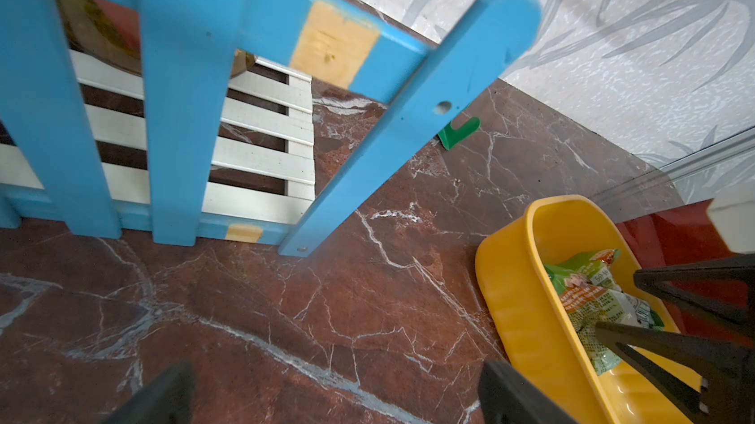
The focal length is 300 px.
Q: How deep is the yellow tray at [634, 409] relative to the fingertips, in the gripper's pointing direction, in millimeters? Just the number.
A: 108
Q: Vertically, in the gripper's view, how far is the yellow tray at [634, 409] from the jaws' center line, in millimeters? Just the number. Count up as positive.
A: -196
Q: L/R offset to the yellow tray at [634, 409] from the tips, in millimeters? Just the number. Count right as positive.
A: +279
